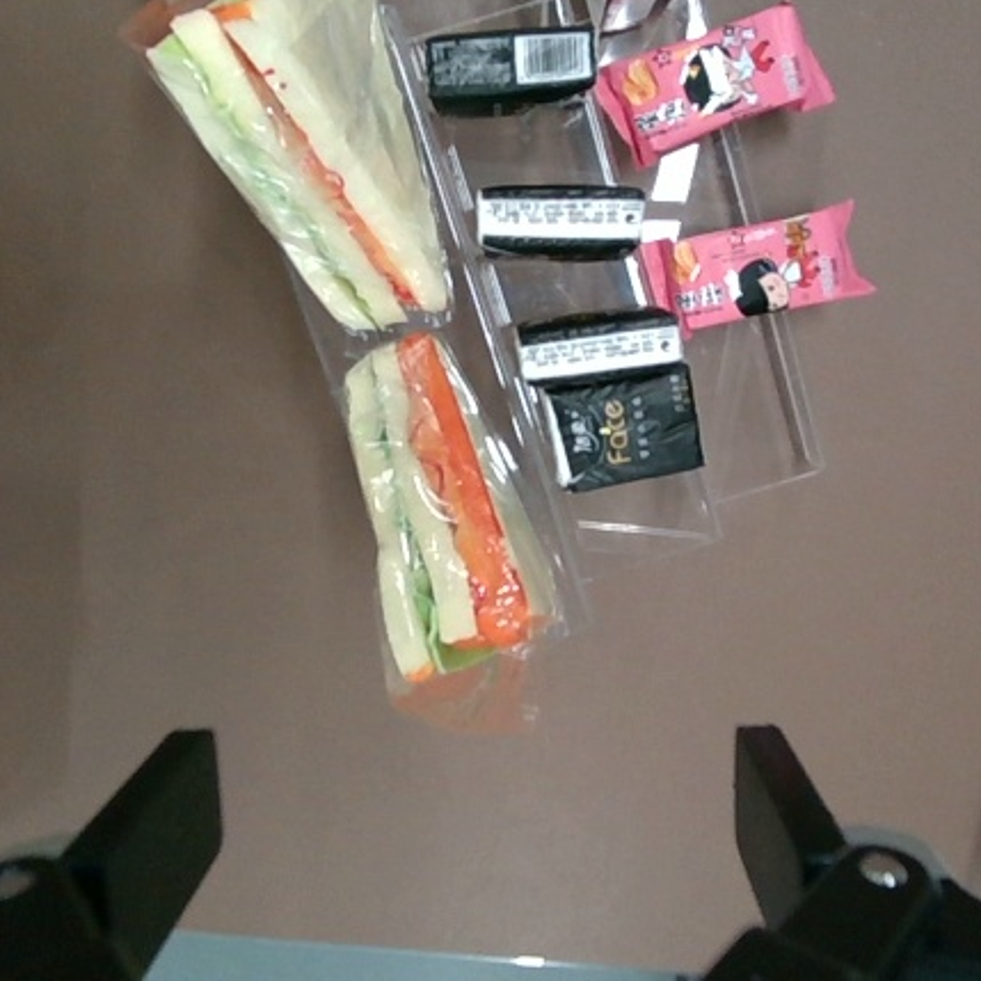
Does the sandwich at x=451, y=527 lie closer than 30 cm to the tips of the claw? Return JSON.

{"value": true}

